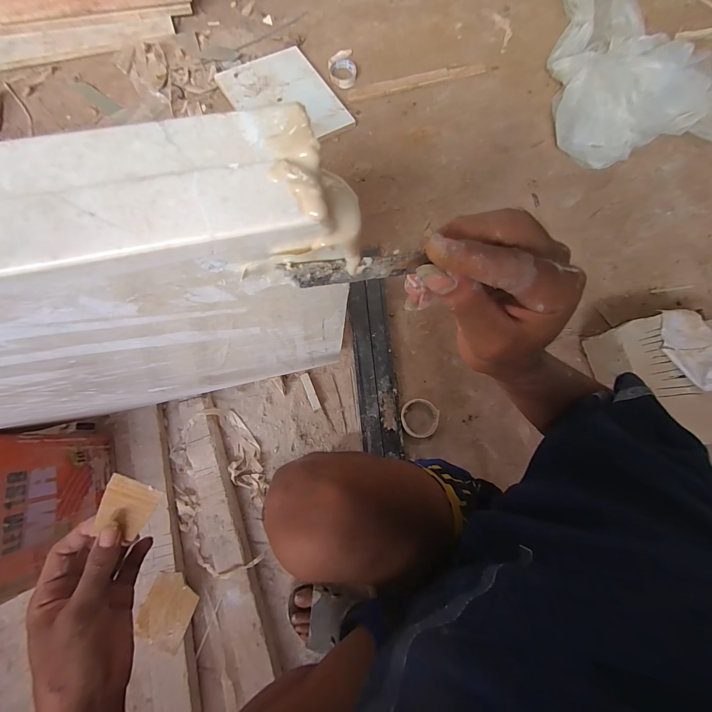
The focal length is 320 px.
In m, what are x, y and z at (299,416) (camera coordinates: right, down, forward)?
(-0.129, 0.140, 0.738)

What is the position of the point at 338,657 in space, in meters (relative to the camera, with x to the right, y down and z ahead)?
(-0.023, 0.387, 0.412)

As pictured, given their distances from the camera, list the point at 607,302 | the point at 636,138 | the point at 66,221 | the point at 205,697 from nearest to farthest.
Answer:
the point at 66,221
the point at 205,697
the point at 607,302
the point at 636,138

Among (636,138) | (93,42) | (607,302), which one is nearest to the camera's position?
(607,302)

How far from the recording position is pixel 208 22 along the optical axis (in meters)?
1.100

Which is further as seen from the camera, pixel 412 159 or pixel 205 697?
pixel 412 159

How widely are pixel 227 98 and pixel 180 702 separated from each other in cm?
146.6

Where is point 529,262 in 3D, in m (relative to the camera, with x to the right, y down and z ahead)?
(0.073, -0.039, 0.135)

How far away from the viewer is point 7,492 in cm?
47.0

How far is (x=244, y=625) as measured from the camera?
0.603 meters

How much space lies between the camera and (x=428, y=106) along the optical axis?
998 mm

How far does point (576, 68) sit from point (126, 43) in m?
1.406

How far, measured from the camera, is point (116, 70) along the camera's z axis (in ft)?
3.349

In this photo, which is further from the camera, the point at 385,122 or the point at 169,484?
the point at 385,122

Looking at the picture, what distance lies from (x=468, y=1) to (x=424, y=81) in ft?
1.265

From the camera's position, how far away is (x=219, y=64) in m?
1.023

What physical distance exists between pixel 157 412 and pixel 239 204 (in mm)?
761

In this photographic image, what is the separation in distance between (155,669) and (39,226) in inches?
33.86

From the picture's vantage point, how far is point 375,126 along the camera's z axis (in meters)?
0.979

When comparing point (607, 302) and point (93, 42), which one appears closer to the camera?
point (607, 302)

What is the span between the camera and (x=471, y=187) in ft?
2.971

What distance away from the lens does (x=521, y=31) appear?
1065 mm

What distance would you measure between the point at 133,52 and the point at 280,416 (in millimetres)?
1281
